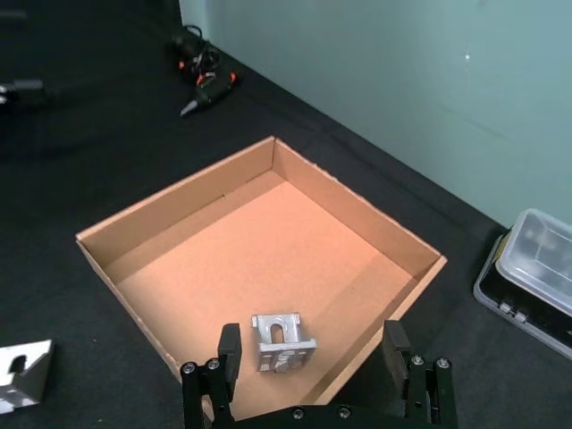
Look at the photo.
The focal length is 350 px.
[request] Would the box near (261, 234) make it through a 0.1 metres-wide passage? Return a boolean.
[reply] false
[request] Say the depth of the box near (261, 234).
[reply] 12.7 inches
